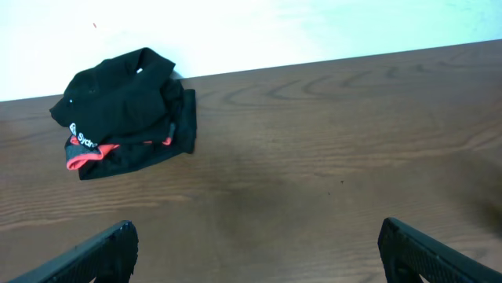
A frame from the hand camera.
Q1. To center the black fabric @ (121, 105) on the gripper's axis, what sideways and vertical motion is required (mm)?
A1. Left 227 mm and down 64 mm

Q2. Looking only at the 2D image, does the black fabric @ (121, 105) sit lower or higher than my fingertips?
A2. Higher

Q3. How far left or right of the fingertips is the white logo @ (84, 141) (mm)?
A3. Left 277 mm

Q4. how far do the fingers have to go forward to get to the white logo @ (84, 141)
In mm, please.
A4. 301 mm

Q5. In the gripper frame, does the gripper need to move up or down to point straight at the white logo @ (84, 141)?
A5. Down

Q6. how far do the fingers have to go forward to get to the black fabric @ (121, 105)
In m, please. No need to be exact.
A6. 0.35 m

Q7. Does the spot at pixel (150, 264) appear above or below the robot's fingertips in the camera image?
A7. Below

